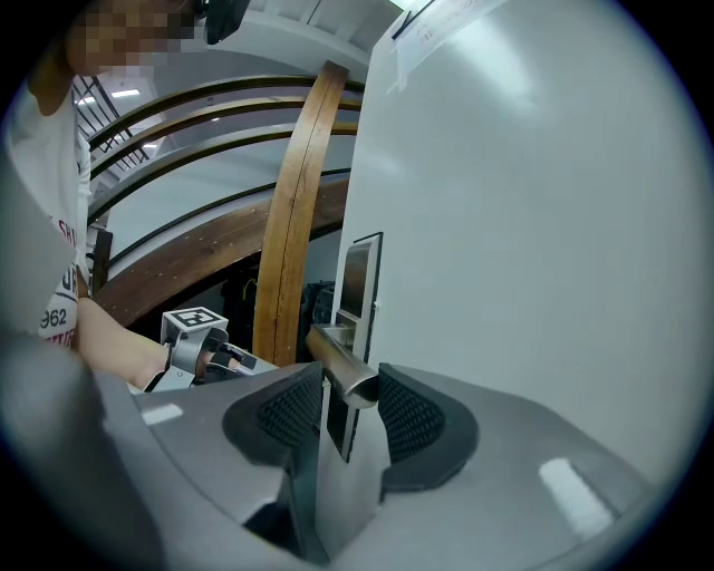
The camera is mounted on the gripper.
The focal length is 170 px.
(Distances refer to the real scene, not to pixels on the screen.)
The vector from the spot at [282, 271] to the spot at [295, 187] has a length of 30.8 cm.
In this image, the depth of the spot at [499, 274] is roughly 7.9 cm.
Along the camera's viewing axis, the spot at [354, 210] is 27.0 cm out.
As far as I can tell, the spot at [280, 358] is 55.0 cm from the camera.
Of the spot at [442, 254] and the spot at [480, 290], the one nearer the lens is the spot at [480, 290].
